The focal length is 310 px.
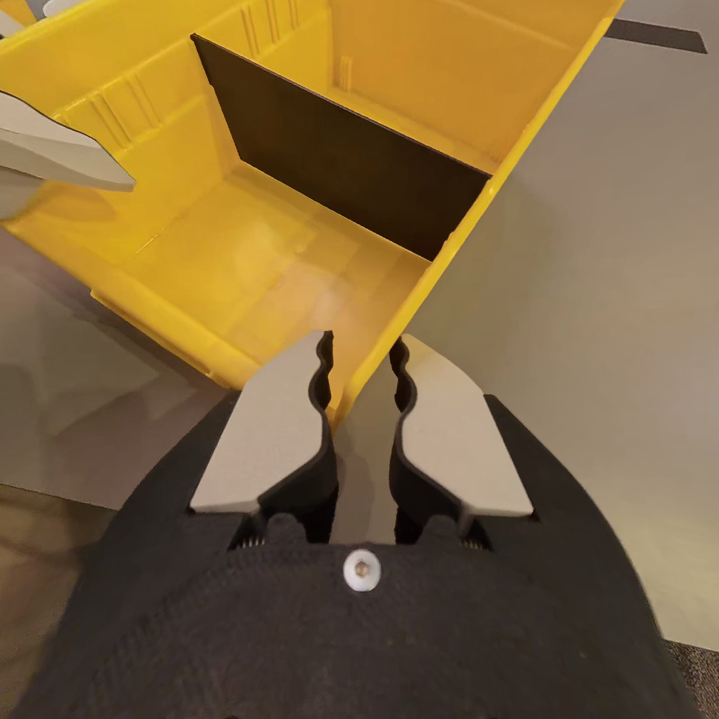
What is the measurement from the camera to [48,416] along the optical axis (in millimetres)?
177

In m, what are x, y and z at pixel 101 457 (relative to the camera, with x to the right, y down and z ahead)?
(-0.141, 0.054, 0.170)

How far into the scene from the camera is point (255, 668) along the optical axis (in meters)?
0.040

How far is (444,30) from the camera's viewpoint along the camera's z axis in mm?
215

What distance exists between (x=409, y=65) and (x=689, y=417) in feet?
1.046

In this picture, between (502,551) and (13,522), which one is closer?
(502,551)

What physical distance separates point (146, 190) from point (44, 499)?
0.715ft

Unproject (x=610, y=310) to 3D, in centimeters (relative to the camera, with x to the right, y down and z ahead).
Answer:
(17.8, -3.5, 21.6)

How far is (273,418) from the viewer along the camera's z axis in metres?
0.082

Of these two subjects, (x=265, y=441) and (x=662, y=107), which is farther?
(x=662, y=107)

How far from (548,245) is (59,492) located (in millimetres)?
350

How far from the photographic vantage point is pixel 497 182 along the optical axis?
0.123 metres

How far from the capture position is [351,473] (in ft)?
0.561

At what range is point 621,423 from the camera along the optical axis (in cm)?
18.6

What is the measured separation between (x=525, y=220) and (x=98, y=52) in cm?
28.1

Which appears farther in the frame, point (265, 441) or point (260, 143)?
point (260, 143)

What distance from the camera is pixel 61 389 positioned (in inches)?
7.20

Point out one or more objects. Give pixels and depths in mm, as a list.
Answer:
- dark strip (660, 35): 358 mm
